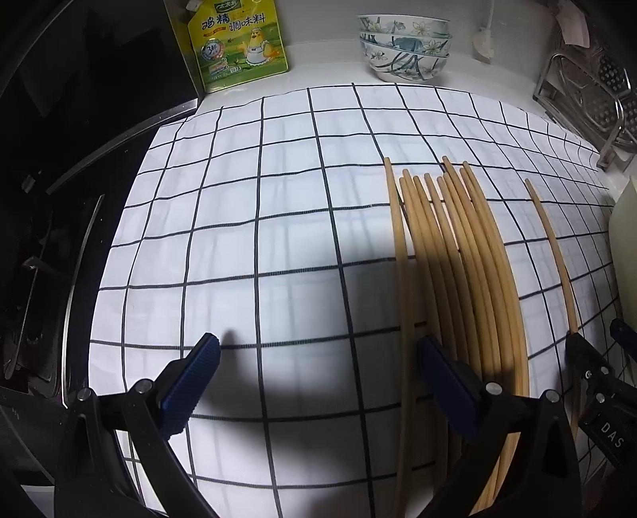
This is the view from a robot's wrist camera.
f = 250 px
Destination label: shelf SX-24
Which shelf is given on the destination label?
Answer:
Shelf SX-24
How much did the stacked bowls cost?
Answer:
The photo can't show their price.
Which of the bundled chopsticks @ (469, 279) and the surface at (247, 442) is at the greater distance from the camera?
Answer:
the bundled chopsticks @ (469, 279)
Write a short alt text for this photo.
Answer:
Robot gripper over a kitchen counter
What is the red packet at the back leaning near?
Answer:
The packet at the back is yellow and green, not red, and it is near the dark appliance on the left.
